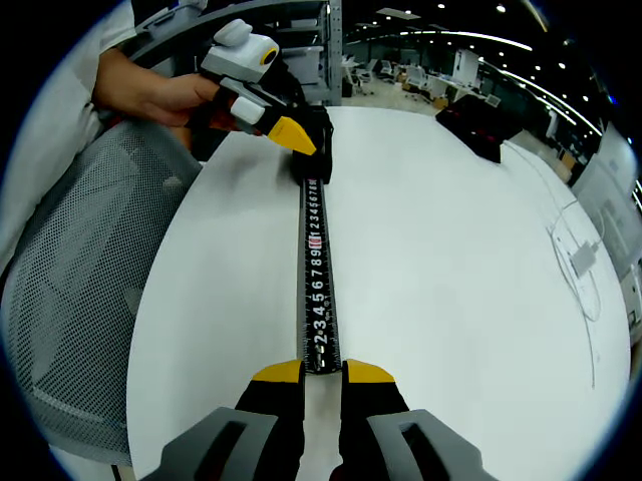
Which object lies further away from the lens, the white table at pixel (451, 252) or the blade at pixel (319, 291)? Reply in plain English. Farther: the white table
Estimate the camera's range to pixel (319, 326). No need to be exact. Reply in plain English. Estimated at 14 cm.
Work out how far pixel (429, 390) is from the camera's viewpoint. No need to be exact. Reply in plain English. I'd say 12 cm.
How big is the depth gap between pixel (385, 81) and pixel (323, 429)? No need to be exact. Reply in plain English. Approximately 333 cm.
